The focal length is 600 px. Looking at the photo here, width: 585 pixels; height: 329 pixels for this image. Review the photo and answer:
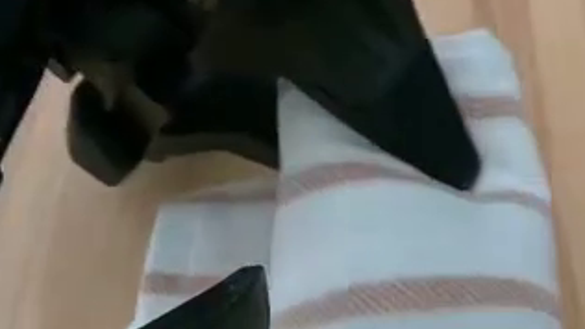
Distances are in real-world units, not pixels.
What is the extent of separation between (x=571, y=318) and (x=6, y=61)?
174 mm

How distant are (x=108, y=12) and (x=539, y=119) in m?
0.159

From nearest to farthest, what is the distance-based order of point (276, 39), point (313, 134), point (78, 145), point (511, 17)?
point (276, 39) → point (313, 134) → point (78, 145) → point (511, 17)

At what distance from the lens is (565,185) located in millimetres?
209

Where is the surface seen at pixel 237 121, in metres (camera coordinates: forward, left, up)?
(0.194, 0.016, 0.013)

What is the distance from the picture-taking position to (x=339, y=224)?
0.168 meters

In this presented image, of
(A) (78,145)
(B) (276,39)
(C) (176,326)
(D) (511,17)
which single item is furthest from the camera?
(D) (511,17)

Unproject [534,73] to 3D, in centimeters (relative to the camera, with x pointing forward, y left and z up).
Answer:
(23.9, -10.0, 3.8)

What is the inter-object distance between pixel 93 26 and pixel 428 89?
3.47 inches

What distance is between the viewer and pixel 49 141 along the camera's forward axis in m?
0.264

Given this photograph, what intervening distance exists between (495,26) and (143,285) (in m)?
0.179

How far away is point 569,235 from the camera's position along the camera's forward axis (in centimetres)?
19.9

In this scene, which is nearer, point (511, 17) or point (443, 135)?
point (443, 135)

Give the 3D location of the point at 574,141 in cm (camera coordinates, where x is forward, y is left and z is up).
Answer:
(21.9, -10.9, 0.9)

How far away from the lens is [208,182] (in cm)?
23.8

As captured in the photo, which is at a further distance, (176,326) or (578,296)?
(578,296)

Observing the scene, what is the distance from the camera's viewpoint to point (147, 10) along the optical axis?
0.162 meters

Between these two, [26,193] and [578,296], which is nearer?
[578,296]

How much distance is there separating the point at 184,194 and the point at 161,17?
3.45 inches

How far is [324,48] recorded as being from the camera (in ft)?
0.508

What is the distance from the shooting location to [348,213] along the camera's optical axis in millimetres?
168

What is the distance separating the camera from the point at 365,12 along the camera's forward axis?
0.516ft
